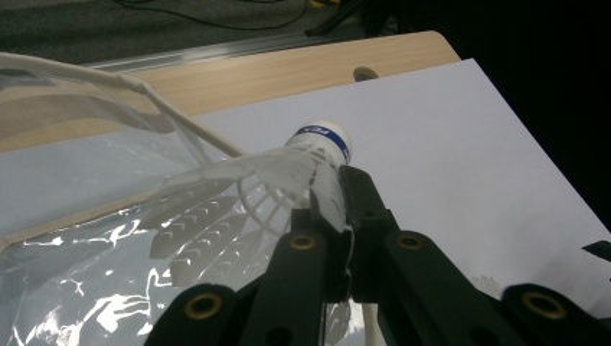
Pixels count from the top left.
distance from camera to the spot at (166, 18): 51 inches
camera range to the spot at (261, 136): 16 inches
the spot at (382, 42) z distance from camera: 23 inches
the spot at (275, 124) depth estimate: 17 inches
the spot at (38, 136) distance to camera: 13 inches
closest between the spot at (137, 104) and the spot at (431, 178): the spot at (137, 104)
